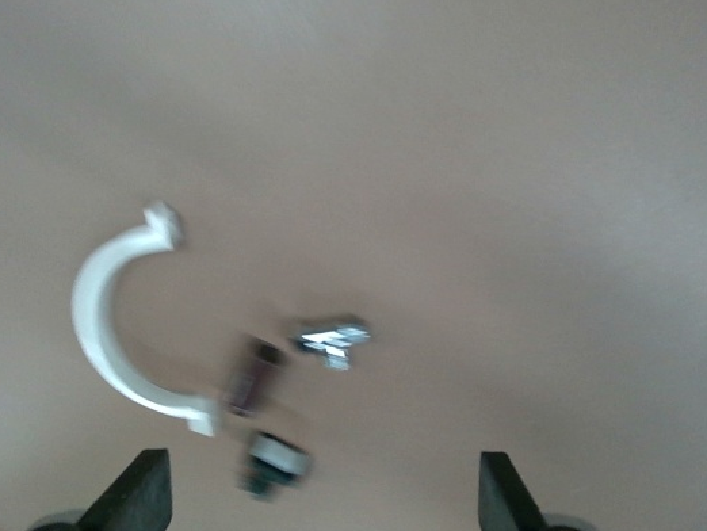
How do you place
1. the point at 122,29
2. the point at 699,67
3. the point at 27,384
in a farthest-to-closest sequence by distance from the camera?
the point at 27,384 > the point at 122,29 > the point at 699,67

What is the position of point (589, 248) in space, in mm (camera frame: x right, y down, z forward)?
(182, -13, 403)

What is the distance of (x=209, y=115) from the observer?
0.399 meters

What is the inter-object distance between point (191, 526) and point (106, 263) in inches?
10.94

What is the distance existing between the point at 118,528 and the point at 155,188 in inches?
13.42

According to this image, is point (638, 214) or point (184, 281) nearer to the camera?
point (638, 214)

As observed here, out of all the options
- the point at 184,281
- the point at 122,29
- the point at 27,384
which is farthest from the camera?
the point at 27,384

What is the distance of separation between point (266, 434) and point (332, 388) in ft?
0.260

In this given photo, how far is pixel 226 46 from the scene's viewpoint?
38.4 centimetres

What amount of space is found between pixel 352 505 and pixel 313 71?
0.385 m

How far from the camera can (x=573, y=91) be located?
373 mm

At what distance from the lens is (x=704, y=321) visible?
0.411 m

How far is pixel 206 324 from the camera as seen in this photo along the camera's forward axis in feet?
1.472

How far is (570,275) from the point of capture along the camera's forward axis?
1.344 ft

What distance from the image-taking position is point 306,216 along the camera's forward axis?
415 millimetres

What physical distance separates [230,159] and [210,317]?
0.135 m

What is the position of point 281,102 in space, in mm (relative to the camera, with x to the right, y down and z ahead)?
(-54, -120, 392)

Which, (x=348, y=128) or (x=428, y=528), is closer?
(x=348, y=128)

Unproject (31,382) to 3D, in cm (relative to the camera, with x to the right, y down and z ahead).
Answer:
(-29.8, 10.9, 48.1)

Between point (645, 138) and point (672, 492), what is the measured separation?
314 millimetres

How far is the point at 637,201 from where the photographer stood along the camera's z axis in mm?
390

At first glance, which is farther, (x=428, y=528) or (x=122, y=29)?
(x=428, y=528)

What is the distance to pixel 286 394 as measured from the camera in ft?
1.513
